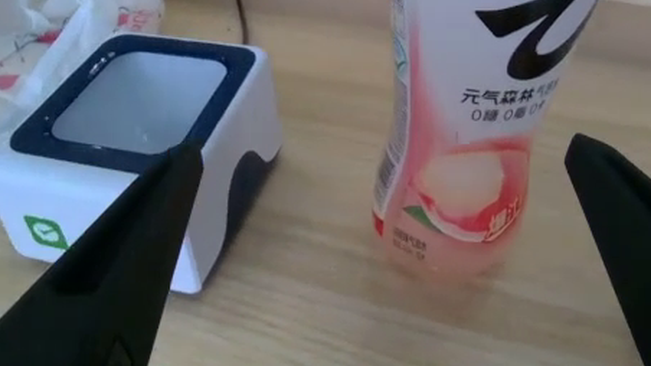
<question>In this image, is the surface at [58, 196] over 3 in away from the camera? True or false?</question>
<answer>True.</answer>
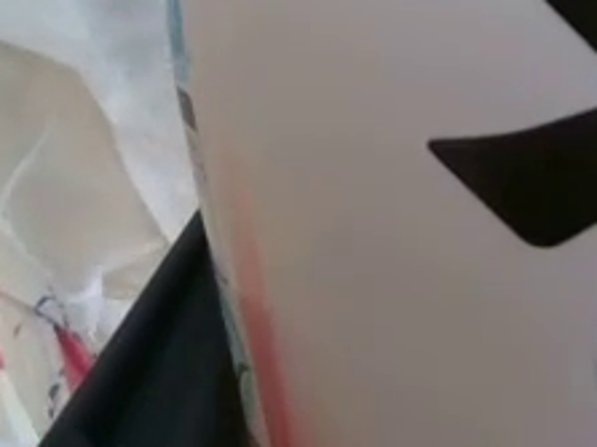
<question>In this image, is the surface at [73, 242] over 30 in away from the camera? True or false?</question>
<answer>False.</answer>
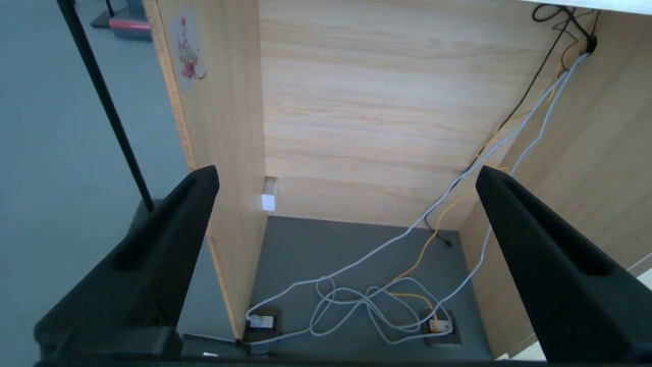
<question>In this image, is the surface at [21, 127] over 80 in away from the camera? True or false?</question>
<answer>False.</answer>
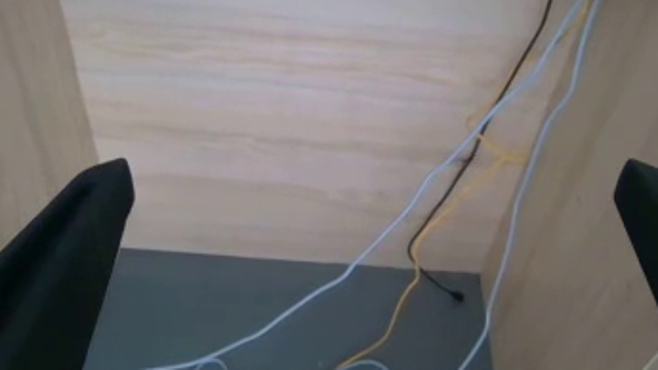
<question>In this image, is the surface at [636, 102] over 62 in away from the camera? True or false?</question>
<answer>False.</answer>
